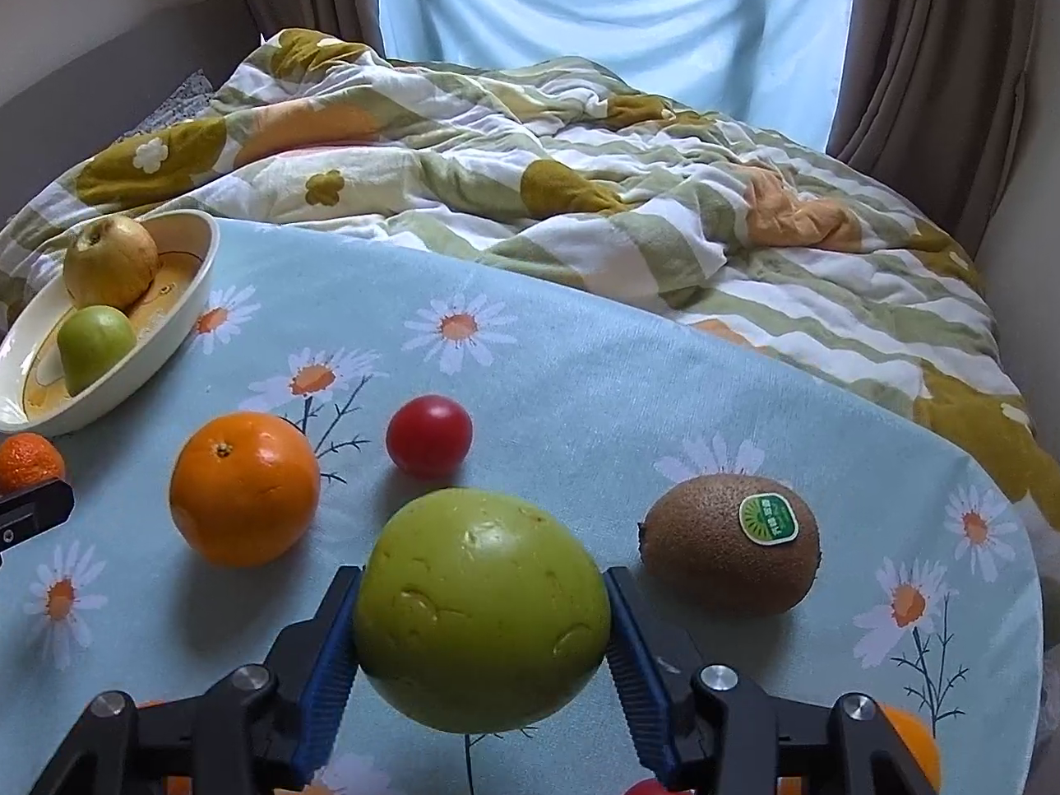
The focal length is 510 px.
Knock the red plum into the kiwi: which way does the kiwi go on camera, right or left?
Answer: Right
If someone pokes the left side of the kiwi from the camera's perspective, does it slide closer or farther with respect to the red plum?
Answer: Farther
